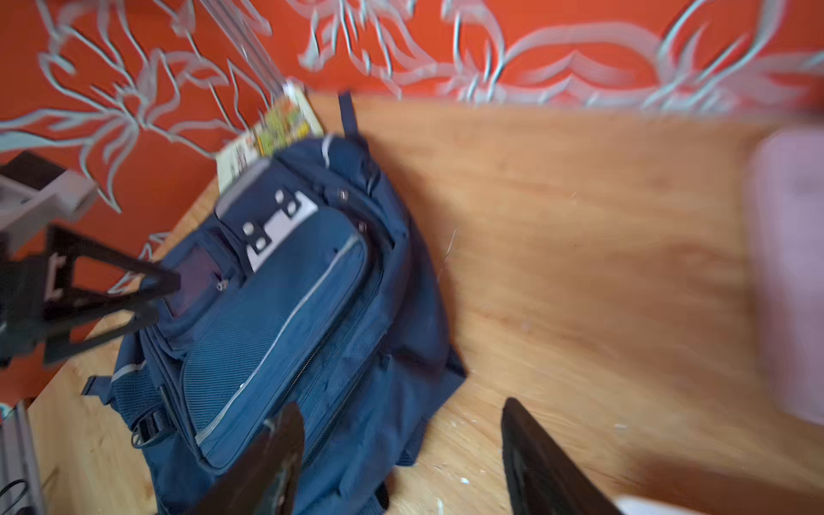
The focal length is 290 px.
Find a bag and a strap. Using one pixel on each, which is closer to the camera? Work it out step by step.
Bag: at (304, 315), depth ≈ 26.8 cm
Strap: at (98, 383), depth ≈ 36.1 cm
Comparison: 26.8 < 36.1
Answer: bag
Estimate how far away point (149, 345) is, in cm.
36.0
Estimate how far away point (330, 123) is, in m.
0.539
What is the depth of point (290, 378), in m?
0.243
